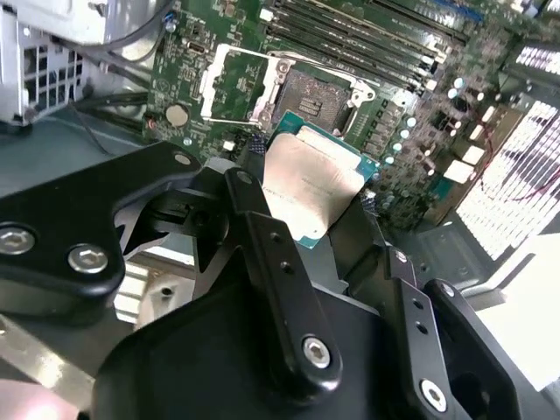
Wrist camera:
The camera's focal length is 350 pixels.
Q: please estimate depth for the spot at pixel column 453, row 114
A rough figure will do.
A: 32 cm
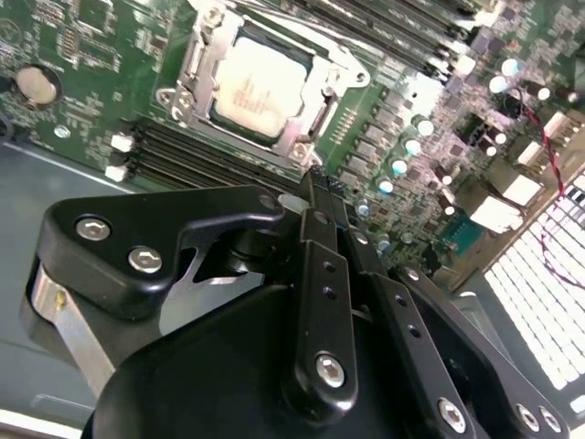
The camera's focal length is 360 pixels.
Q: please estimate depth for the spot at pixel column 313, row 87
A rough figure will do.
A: 19 cm
